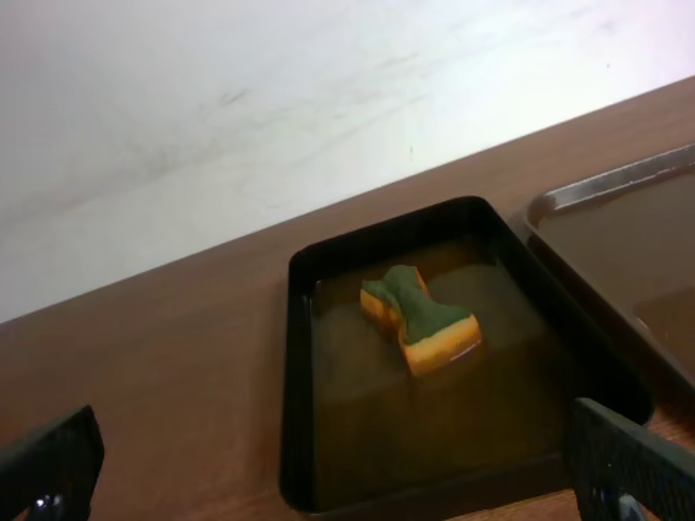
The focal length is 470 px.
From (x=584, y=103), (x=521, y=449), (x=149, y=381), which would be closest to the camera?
(x=521, y=449)

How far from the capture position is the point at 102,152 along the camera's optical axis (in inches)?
21.64

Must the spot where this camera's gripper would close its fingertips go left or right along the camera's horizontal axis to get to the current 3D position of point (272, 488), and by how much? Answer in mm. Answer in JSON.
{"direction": "left", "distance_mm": 43}

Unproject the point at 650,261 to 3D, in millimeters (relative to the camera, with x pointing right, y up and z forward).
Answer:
(225, -1, 352)

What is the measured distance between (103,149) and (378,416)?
1.498ft

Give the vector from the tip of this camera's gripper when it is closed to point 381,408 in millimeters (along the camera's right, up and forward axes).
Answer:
(26, -64, 217)

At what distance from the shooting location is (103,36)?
1.630 ft

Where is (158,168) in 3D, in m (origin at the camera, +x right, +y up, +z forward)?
(-0.231, 0.112, 0.568)

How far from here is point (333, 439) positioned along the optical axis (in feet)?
0.99

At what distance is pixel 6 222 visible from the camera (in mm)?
571

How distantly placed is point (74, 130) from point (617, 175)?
22.97 inches

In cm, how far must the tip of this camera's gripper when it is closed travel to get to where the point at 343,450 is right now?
21.5

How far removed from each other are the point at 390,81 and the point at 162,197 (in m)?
0.31

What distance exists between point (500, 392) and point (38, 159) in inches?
22.10

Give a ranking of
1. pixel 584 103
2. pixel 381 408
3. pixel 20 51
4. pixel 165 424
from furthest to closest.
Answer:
pixel 584 103, pixel 20 51, pixel 165 424, pixel 381 408

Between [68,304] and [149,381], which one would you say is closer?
[149,381]

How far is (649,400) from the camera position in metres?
0.23

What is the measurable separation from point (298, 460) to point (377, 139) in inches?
16.54

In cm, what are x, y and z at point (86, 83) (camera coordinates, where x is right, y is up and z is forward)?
(-29.2, 19.8, 51.4)

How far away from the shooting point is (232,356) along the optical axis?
41.5 cm

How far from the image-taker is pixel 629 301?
325 millimetres

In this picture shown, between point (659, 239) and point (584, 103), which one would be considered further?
point (584, 103)

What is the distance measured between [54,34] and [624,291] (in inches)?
23.35

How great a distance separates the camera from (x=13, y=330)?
604 millimetres

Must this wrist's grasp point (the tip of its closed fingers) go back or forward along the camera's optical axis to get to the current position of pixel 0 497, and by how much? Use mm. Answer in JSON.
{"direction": "back", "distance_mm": 29}

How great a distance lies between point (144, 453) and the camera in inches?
13.68

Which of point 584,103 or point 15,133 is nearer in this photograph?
point 15,133
